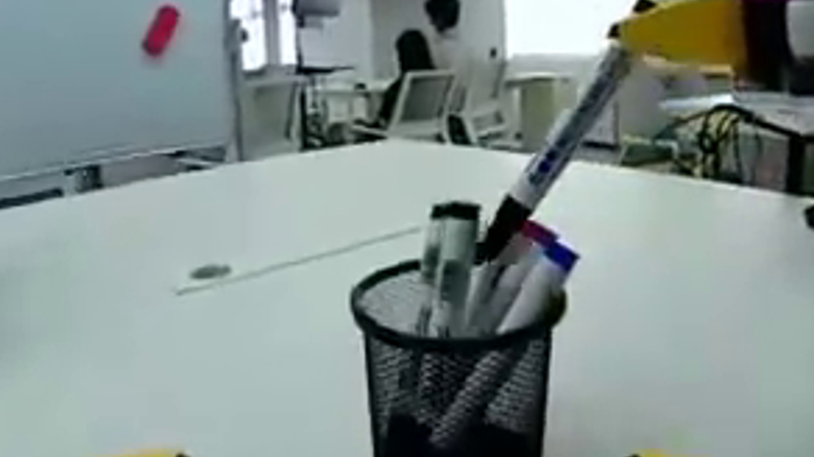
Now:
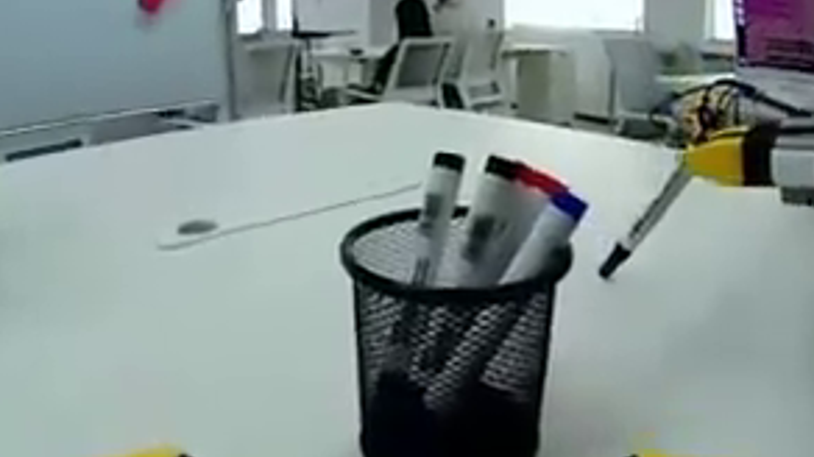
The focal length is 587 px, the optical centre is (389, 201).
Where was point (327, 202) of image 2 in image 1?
[338, 244]
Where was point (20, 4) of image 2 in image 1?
[27, 47]
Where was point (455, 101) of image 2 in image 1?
[460, 135]
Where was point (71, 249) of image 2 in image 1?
[86, 294]
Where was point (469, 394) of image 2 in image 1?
[474, 433]
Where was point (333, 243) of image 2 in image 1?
[343, 295]
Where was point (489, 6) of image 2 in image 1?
[490, 36]
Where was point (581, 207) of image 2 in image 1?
[572, 258]
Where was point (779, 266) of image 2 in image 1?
[778, 290]
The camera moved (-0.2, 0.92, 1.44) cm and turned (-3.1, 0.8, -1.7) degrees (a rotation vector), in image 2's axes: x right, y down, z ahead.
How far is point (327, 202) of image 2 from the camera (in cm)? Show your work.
Same point in image 1: (338, 244)
Lens distortion: small
Without the rotation = (338, 244) rotated by (3.1, -0.8, 1.7) degrees = (329, 211)
Parallax in y = 211 − 202 = 9 px, too small to triangulate
Estimated depth ≈ 63.3 cm
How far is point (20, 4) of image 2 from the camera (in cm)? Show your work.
Same point in image 1: (27, 47)
Lens distortion: too large to triangulate
Estimated depth ≈ 108.1 cm
